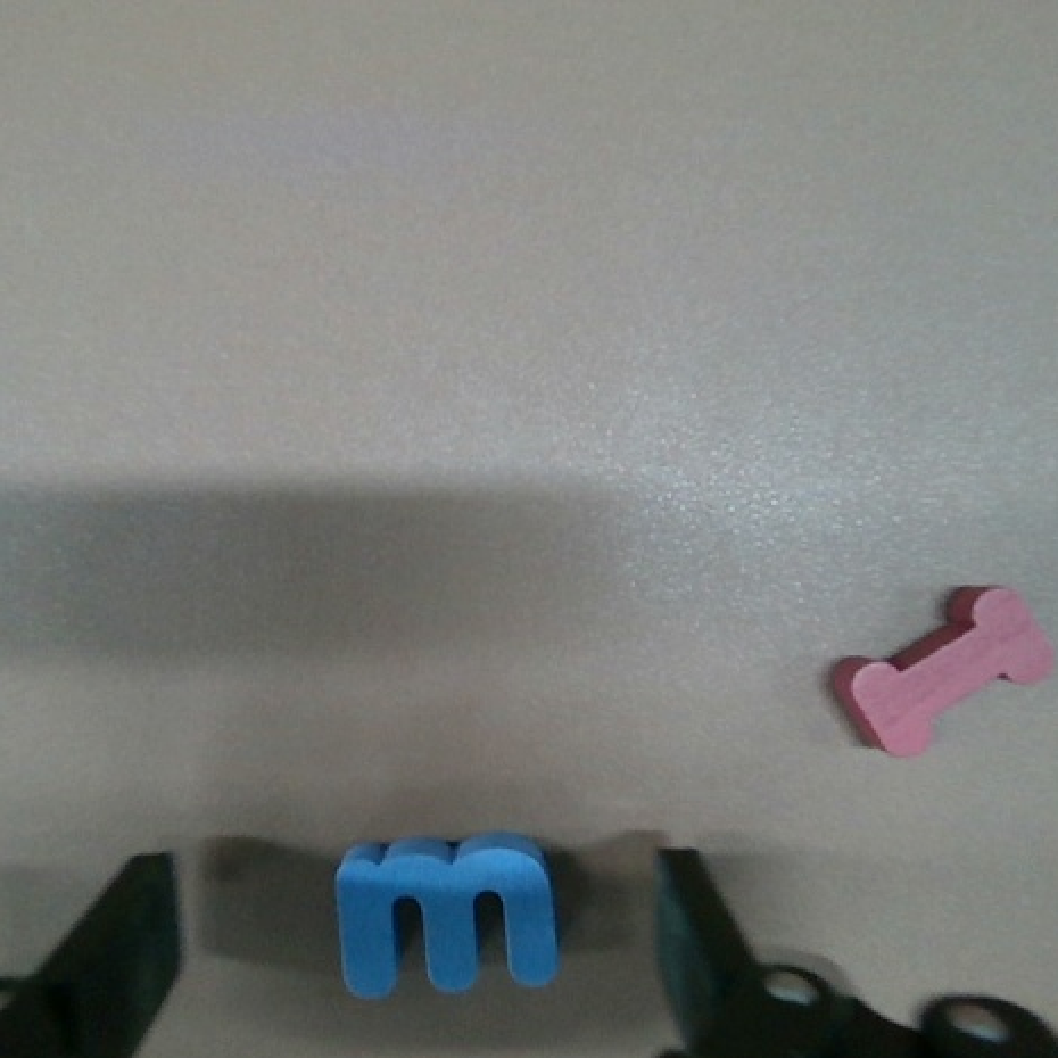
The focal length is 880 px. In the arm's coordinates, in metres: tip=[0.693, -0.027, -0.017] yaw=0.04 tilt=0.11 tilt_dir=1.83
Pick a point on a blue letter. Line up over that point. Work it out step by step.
Blue letter: at (449, 908)
Going straight down, the gripper lands at: (418, 870)
Gap right in the image ≈ 0.007 m
Gap up in the image ≈ 0.001 m
Image right, in the arm's axes = (cos(yaw), sin(yaw)) = (cos(0.04), sin(0.04)) = (0.999, 0.040)
Image up, in the arm's axes = (-sin(yaw), cos(yaw)) = (-0.040, 0.999)
Move = gap right * image right + gap up * image up = 0.007 * (0.999, 0.040) + 0.001 * (-0.040, 0.999) = (0.007, 0.001) m
Target = tip + move = (0.693, -0.027) + (0.007, 0.001) = (0.700, -0.026) m
Length of the move = sqrt(0.007^2 + 0.001^2) = 0.007 m
Lined up to begin with (within 0.02 m)? 0.007 < 0.02, so yes
